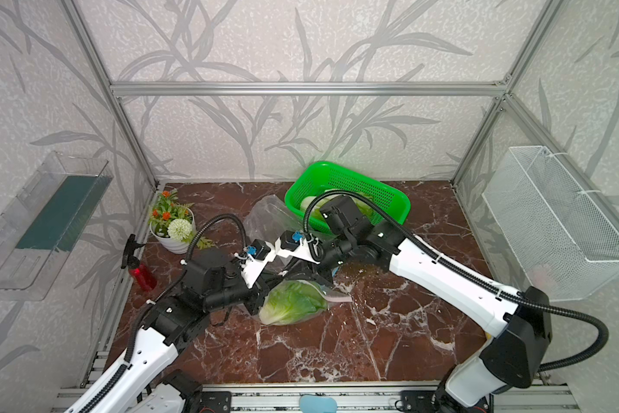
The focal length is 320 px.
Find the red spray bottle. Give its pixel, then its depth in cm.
(146, 280), 91.6 cm
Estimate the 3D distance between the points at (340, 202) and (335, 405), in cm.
51.0
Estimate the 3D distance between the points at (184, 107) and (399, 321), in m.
0.923
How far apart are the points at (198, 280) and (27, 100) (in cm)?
56.8
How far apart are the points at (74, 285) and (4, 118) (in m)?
0.433
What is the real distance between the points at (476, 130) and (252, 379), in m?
1.059
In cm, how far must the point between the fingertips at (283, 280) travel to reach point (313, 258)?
12.7
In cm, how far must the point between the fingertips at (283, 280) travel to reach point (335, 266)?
13.1
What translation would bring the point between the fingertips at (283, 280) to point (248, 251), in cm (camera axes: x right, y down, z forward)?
-6.4, -7.8, -11.2
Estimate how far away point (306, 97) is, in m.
1.010
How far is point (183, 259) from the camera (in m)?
0.544
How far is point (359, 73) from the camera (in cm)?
94.8
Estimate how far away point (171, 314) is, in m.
0.525
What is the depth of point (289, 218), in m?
1.063
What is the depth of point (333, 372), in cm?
80.6
